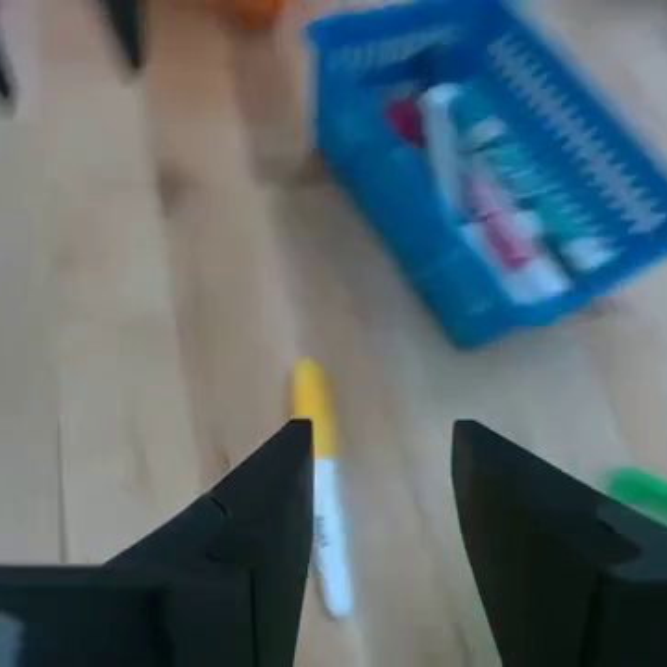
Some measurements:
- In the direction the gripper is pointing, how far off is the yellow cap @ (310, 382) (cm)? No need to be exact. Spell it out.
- eleven centimetres
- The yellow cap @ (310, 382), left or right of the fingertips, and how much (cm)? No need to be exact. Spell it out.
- left by two centimetres
